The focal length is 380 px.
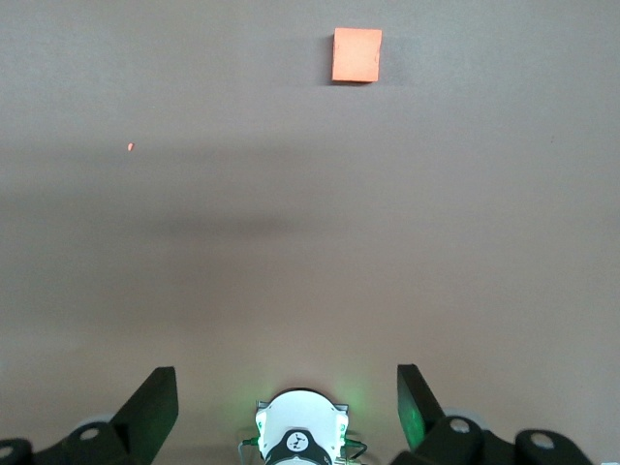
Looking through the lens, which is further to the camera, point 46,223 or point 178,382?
point 178,382

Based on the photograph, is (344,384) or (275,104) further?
(344,384)

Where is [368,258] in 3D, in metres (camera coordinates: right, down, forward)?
(0.096, 0.041, 0.641)

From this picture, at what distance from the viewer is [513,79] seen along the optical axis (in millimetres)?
533

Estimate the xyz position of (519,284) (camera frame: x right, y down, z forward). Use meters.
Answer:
(0.360, 0.087, 0.646)

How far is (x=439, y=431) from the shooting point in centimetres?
10.4

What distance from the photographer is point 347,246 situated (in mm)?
636

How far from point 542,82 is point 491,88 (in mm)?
72

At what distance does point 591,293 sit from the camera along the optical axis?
0.645 meters

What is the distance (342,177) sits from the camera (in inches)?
23.43

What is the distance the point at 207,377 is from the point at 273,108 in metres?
0.533

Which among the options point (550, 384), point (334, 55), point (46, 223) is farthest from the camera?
point (550, 384)

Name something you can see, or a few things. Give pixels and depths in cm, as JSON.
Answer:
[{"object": "orange block", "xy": [356, 55], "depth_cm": 50.9}]

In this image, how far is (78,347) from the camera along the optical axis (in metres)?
0.736

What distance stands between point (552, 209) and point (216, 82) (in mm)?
561

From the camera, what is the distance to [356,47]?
1.660ft

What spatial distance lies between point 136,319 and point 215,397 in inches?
9.01

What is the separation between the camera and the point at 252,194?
610 mm
